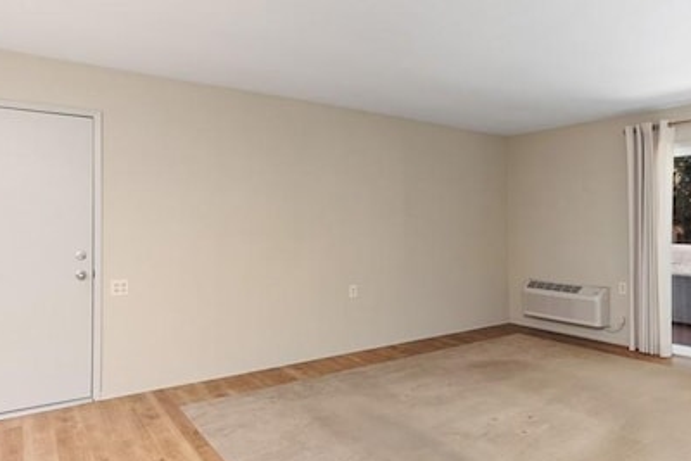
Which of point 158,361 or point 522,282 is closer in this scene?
point 158,361

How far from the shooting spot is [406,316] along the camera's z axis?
207 inches

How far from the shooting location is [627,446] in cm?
254

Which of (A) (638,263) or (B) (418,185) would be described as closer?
(A) (638,263)

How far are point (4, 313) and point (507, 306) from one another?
197 inches

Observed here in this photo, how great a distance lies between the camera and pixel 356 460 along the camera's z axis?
263cm

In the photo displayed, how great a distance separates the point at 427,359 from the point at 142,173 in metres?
2.88

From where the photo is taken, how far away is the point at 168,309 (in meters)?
4.04

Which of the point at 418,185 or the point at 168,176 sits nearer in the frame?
the point at 168,176

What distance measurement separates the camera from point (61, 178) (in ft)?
12.2

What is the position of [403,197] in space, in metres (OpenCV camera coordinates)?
(0.66, -0.36, 5.22)

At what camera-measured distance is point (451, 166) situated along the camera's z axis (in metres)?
5.57

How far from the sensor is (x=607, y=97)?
399 cm

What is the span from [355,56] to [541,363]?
121 inches

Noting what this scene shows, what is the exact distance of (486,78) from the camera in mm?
3652

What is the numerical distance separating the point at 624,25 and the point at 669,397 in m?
2.61

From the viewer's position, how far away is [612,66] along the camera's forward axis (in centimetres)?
321

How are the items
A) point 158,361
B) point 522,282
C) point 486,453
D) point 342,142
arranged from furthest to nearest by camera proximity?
point 522,282
point 342,142
point 158,361
point 486,453

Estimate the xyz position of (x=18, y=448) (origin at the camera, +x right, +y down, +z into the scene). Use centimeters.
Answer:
(-182, 123, 306)

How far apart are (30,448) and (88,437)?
0.28m

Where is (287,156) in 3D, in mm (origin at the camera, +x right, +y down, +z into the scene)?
(-493, -681, 4532)

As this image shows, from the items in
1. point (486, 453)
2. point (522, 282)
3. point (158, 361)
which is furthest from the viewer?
point (522, 282)

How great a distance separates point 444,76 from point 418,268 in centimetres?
233
